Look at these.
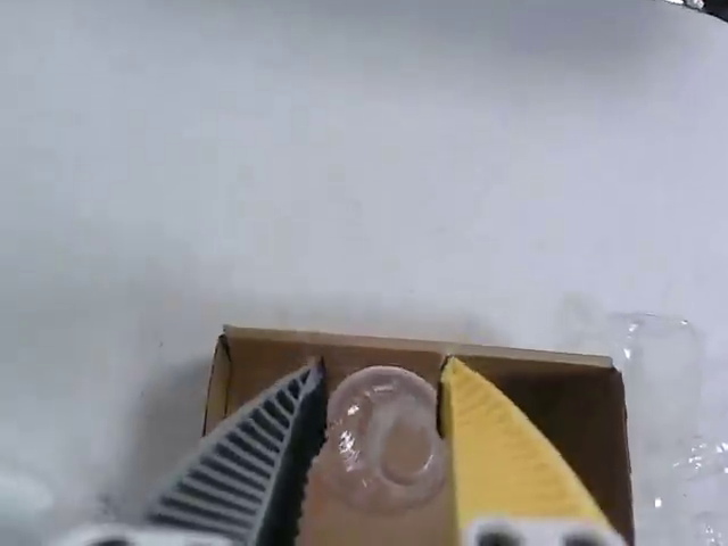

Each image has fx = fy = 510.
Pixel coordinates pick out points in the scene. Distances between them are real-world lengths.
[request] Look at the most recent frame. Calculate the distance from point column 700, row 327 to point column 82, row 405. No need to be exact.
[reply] Approx. 300 millimetres
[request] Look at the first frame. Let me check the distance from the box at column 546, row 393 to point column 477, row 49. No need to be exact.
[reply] Approx. 192 millimetres
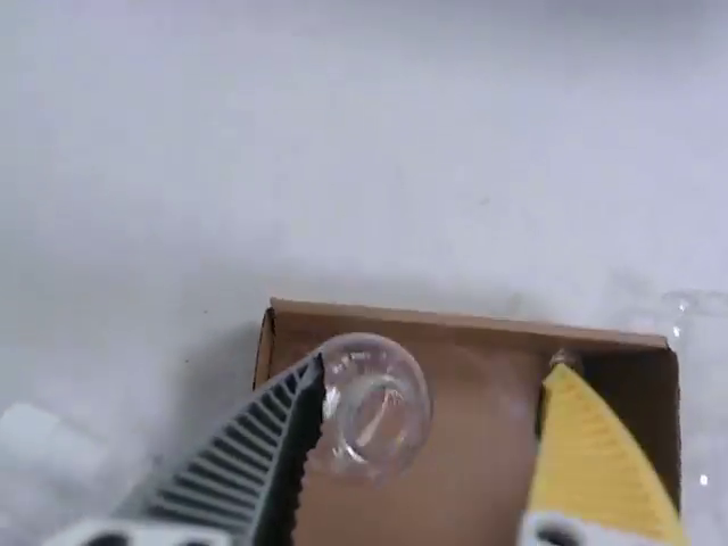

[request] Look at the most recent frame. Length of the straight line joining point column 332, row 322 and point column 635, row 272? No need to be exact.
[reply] Approx. 163 millimetres
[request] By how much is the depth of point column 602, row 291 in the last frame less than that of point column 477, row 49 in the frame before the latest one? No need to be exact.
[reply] 41 millimetres
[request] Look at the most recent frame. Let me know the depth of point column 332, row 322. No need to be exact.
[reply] Approx. 188 millimetres
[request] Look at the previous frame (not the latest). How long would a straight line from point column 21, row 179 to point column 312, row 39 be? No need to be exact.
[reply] Approx. 155 millimetres
